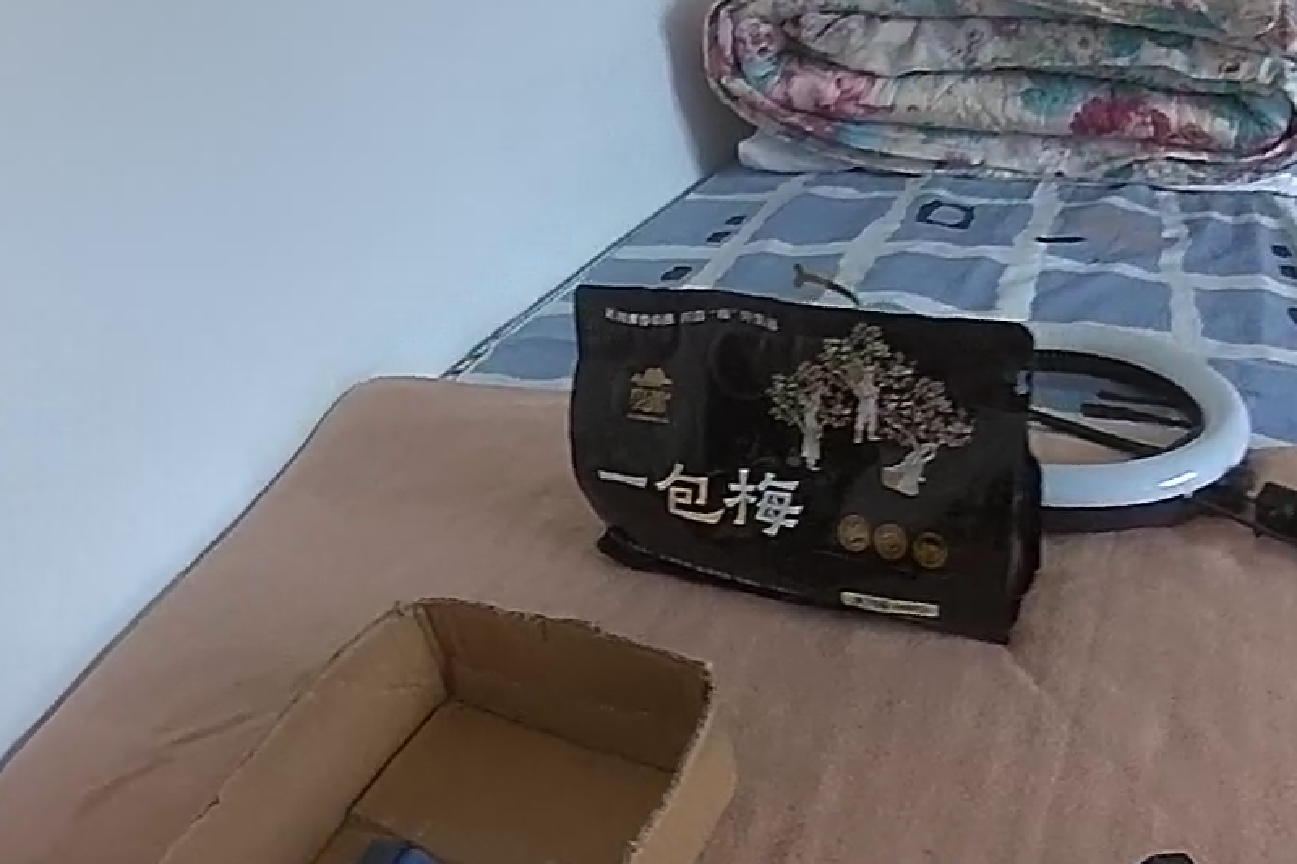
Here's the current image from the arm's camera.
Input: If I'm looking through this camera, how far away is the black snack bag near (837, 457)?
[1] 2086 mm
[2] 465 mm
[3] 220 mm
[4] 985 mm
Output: [2]
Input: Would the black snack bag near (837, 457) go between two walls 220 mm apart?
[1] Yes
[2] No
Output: [1]
